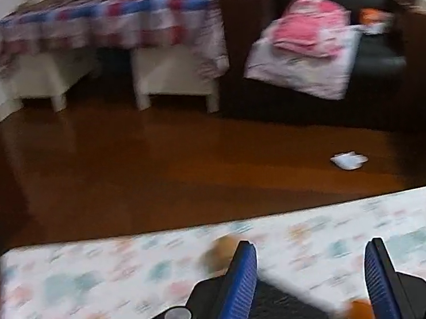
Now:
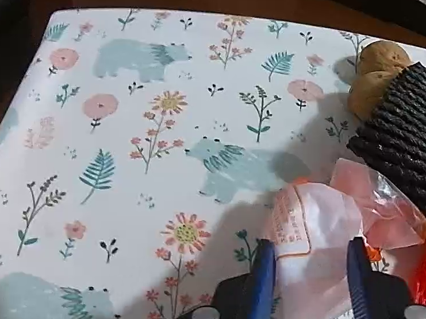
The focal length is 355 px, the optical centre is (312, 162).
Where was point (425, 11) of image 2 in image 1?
[334, 105]
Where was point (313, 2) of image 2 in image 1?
[233, 127]
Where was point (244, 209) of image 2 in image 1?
out of view
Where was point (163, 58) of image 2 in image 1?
[84, 286]
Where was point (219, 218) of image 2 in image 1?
out of view
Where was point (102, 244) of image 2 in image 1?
out of view
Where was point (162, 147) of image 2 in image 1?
out of view
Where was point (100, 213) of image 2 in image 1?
out of view
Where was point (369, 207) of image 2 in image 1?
out of view
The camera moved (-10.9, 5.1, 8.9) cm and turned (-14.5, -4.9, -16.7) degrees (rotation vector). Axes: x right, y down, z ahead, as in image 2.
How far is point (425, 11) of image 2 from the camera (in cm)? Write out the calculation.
In image 1: (334, 105)
Lens distortion: too large to triangulate
Depth ≈ 120.9 cm
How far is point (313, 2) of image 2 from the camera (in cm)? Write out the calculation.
In image 1: (233, 127)
Lens distortion: too large to triangulate
Depth ≈ 129.0 cm
